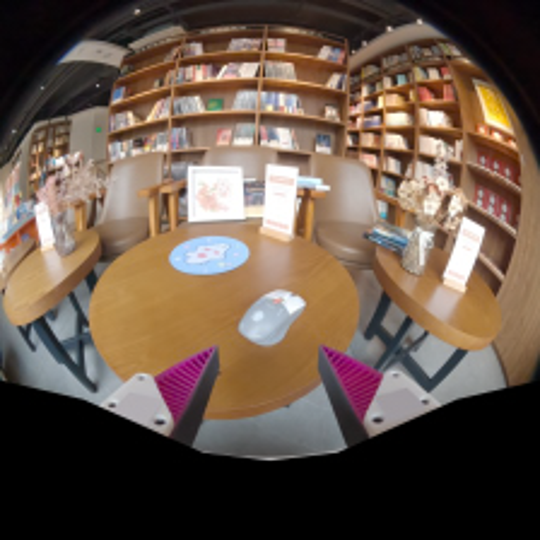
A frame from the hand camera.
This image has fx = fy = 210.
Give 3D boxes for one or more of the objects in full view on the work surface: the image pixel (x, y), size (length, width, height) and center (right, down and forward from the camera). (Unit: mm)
gray computer mouse: [273, 314]; [105, 59, 38]; [6, 72, 322] mm

